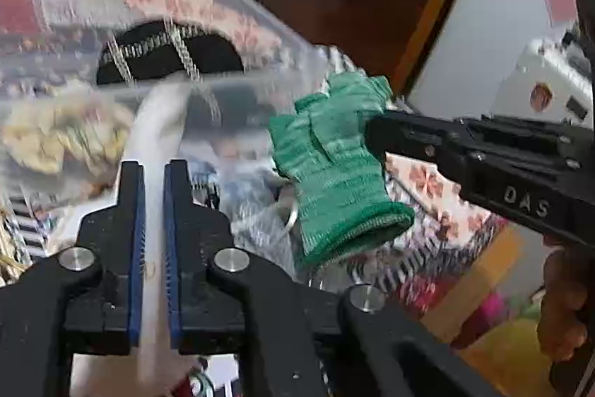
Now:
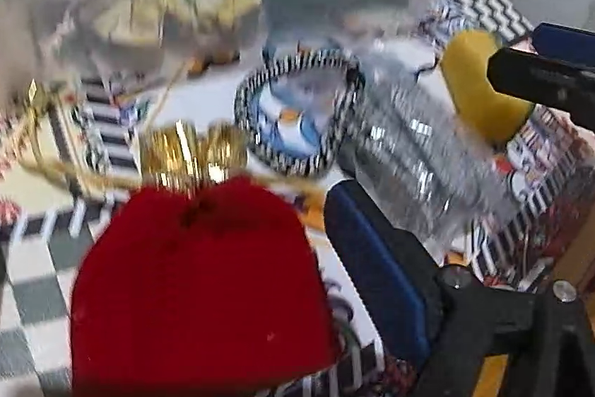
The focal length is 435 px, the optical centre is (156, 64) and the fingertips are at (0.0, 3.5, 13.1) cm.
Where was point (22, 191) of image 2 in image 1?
out of view
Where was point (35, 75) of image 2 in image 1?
out of view
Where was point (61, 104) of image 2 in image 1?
out of view
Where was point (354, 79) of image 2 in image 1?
[212, 201]
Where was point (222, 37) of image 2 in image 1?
[110, 168]
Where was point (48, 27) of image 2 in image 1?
out of view
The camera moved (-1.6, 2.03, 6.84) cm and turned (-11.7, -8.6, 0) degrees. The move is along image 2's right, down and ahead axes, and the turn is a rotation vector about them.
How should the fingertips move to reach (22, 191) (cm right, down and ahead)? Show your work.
Same point in image 1: out of view, so can't triangulate
Depth ≈ 14.2 cm
Right of the camera ≈ -4.7 cm
Down from the camera ≈ 4.4 cm
Offset = (right, down, depth) - fingertips = (-4.7, 4.4, 14.2) - (0.0, 3.5, 13.1) = (-4.7, 0.9, 1.1) cm
Would the fingertips close on that exact spot? maybe
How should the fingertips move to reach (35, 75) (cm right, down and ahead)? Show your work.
Same point in image 1: out of view, so can't triangulate
Depth ≈ 16.5 cm
Right of the camera = (x - centre x) · depth / focal length = (35 - 156) · 16.5 / 435 = -4.6 cm
Down from the camera = (y - centre y) · depth / focal length = (75 - 64) · 16.5 / 435 = 0.4 cm
Offset = (right, down, depth) - fingertips = (-4.6, 0.4, 16.5) - (0.0, 3.5, 13.1) = (-4.6, -3.1, 3.4) cm
Would the fingertips close on that exact spot? no
